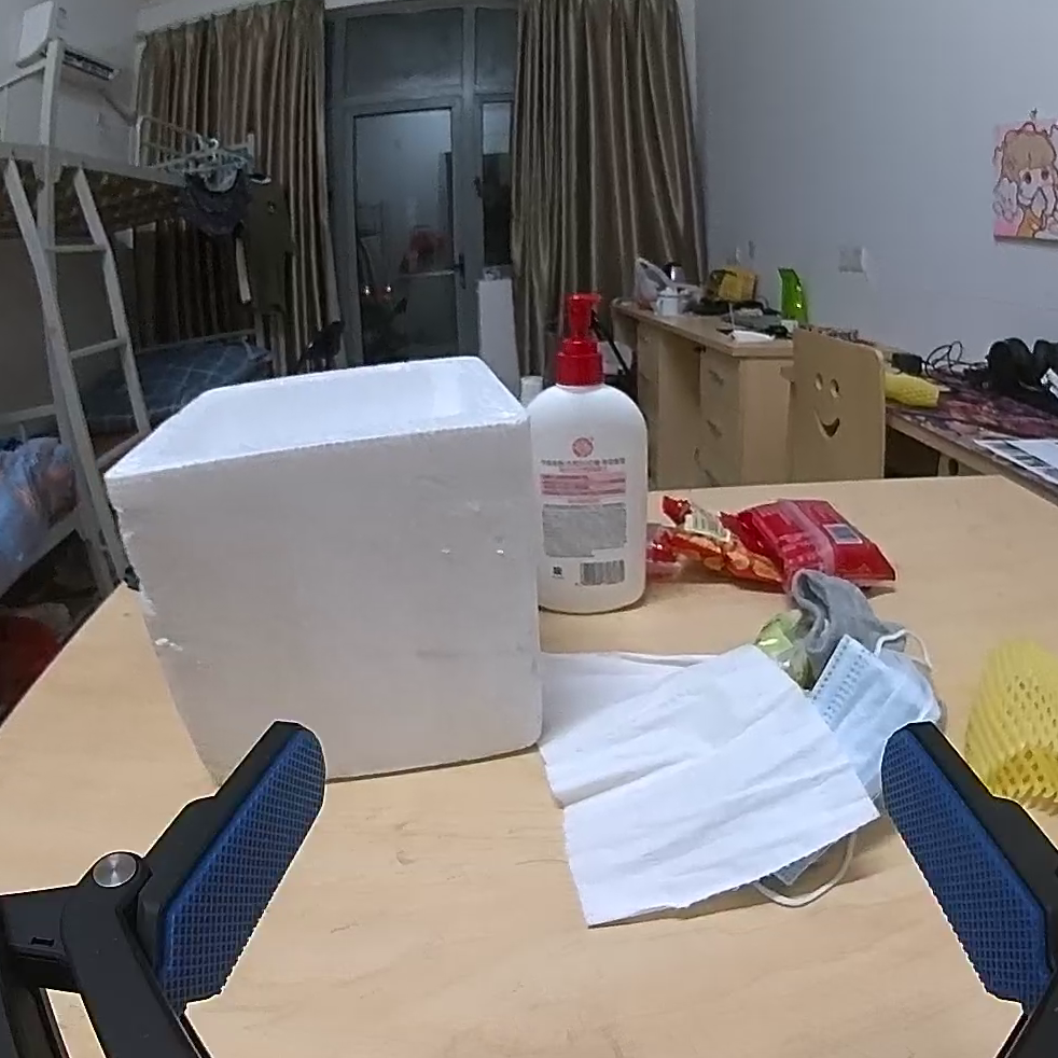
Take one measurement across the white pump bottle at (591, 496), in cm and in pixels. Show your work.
Real size ≈ 19.8 cm
Edges: (579, 292), (599, 613)
Size in the image = √((599 - 579)² + (613 - 292)²) = 322 px
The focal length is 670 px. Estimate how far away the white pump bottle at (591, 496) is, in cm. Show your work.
Depth = focal length × real size / size in the image = 670 × 19.8 / 322 = 41.2 cm
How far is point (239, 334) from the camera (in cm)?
314.9
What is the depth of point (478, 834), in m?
0.254
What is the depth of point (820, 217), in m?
2.170
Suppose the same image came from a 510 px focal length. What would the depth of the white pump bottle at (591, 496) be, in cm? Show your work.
Depth = focal length × real size / size in the image = 510 × 19.8 / 322 = 31.4 cm
